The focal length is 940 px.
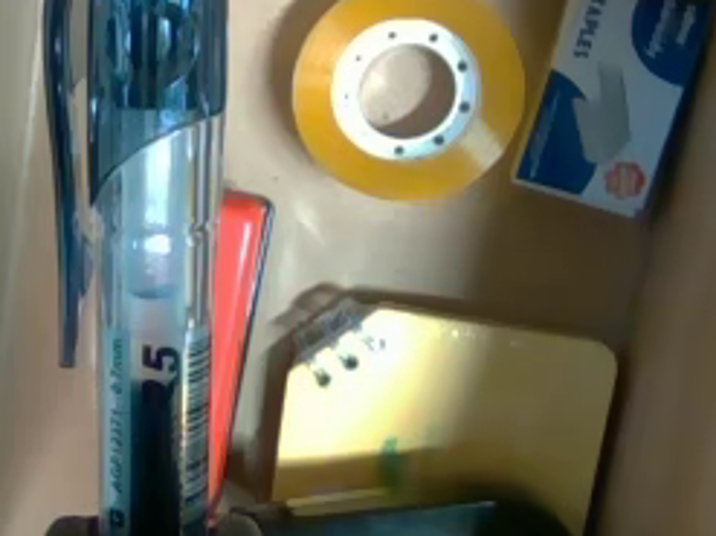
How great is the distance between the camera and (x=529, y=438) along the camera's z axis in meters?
0.26

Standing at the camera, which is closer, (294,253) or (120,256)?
(120,256)

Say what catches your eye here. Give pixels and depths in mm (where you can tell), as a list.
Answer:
- gold clip [459,409]: 257 mm
- yellow tape roll [401,88]: 244 mm
- clear clip [155,149]

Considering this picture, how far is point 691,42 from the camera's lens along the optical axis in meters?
0.24

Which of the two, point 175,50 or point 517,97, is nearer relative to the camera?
point 175,50

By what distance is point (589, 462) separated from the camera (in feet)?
0.85

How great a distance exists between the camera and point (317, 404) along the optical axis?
258 millimetres

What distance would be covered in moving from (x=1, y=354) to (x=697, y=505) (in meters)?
0.14

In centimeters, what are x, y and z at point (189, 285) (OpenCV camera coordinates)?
(-1.5, 0.2, 8.2)

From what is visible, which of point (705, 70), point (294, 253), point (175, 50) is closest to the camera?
point (175, 50)

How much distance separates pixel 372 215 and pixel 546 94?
0.176ft

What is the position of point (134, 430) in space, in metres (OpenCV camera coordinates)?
(-0.020, 0.014, 0.081)

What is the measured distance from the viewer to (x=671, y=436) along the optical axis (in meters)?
0.22

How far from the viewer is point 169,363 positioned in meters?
0.08

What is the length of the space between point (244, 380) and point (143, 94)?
200 mm

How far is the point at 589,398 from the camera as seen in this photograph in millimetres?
255

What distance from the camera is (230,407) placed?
25.3cm
